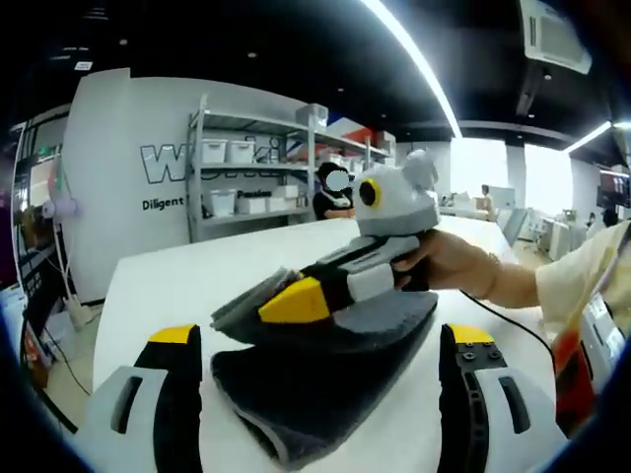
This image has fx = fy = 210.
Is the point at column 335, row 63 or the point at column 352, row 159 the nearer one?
point at column 335, row 63
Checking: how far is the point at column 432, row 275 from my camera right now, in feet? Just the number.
0.6
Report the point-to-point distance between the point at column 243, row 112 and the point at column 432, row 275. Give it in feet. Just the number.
10.2
